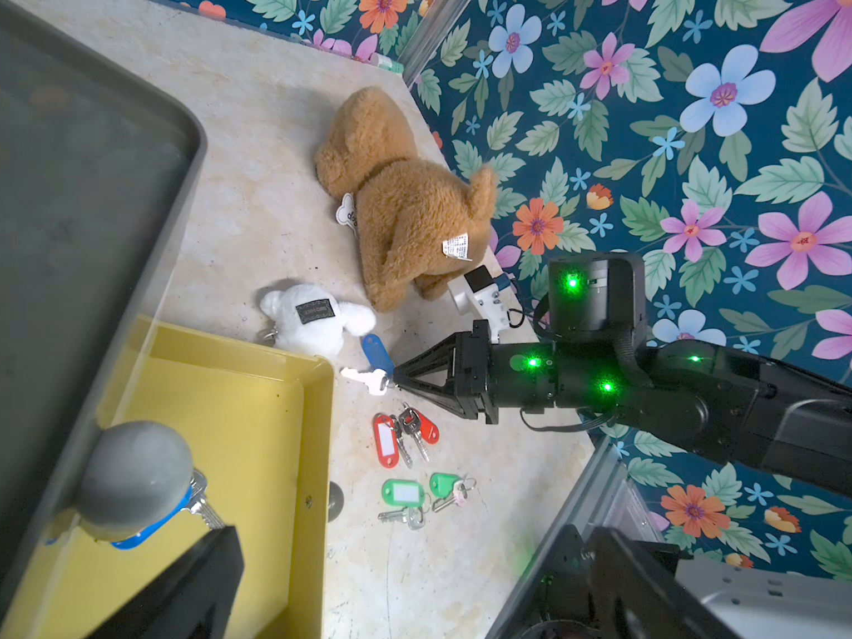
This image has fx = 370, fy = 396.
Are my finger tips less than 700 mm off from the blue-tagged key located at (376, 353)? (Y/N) Y
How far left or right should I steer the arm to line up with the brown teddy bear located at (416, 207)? 3 mm to the left
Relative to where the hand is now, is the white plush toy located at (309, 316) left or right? left
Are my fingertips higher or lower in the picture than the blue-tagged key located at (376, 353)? lower
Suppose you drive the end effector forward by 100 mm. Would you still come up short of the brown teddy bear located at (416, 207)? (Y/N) Y
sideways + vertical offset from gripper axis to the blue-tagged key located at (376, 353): 47 mm to the left and 110 mm down
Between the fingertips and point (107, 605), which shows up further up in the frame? the fingertips
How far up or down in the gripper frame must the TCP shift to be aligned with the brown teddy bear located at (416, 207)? 28 mm up
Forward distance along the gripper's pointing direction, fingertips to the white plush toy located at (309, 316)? approx. 239 mm
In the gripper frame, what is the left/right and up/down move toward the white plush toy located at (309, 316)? 97 mm to the left and 46 mm down
